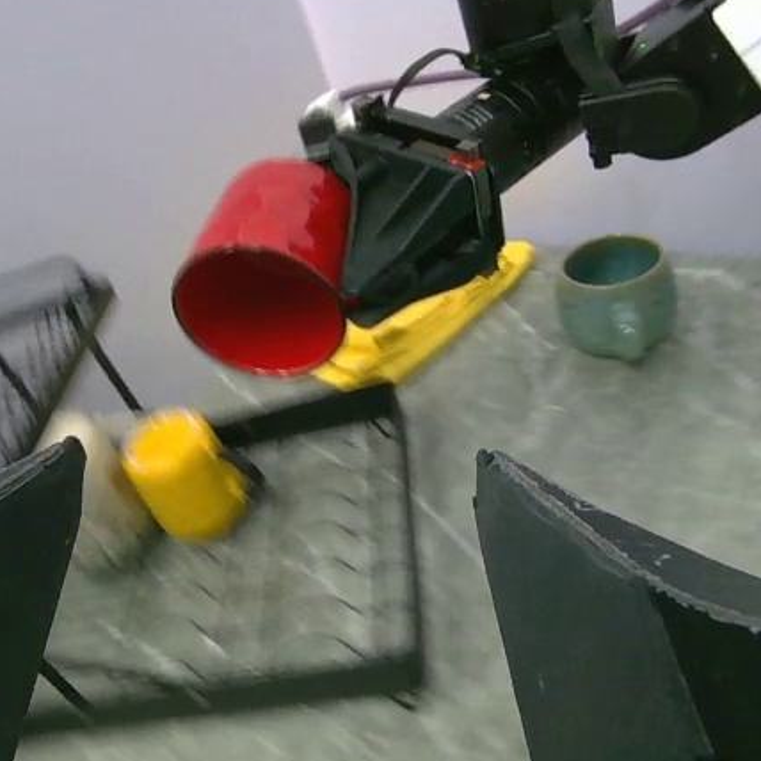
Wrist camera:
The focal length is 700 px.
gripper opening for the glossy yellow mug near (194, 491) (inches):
3.2
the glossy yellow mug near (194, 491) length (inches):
4.9
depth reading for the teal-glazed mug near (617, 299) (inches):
23.6
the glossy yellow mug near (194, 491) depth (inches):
23.7
